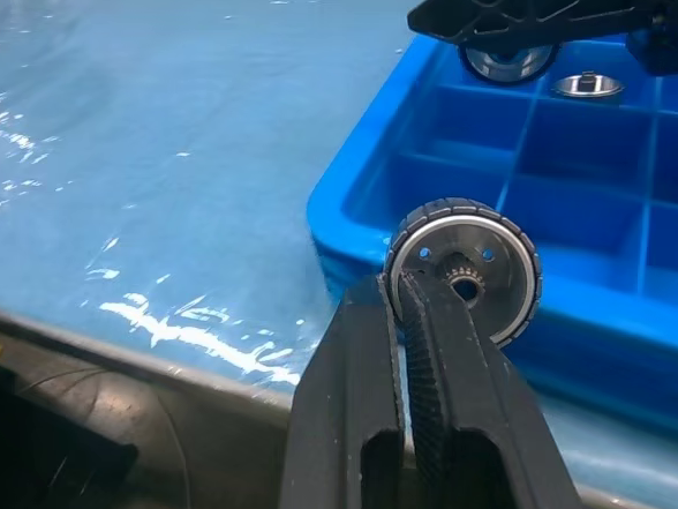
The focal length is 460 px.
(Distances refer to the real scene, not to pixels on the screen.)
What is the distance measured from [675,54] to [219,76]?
301 mm

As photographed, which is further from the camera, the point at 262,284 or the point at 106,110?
the point at 106,110

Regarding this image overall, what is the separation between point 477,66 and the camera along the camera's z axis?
192mm

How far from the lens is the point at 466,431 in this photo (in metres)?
0.06

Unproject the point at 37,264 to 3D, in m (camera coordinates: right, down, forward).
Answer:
(-0.170, 0.006, 0.253)

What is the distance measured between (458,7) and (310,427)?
0.15m

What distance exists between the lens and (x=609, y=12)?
0.14 m

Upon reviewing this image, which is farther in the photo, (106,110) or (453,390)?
(106,110)

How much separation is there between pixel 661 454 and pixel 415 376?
0.13 m

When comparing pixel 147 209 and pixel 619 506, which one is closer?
pixel 619 506

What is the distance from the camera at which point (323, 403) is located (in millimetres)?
64

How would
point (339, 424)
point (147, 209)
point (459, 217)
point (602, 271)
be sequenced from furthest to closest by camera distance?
point (147, 209) → point (602, 271) → point (459, 217) → point (339, 424)

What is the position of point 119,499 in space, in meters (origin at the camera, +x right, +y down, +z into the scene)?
(-0.419, 0.468, 0.856)

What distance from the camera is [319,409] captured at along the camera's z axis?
63 millimetres

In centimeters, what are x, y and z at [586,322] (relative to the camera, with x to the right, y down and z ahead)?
(6.8, 1.9, 12.2)

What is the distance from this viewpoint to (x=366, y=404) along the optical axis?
0.202 feet

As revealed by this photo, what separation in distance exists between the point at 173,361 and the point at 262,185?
113mm

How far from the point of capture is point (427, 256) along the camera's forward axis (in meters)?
0.11

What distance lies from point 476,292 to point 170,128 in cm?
27.7

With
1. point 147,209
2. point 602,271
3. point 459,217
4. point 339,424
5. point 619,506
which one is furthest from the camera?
point 147,209

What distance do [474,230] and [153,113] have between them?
299 millimetres

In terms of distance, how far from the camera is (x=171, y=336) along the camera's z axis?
0.21 meters

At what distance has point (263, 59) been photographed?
0.36m
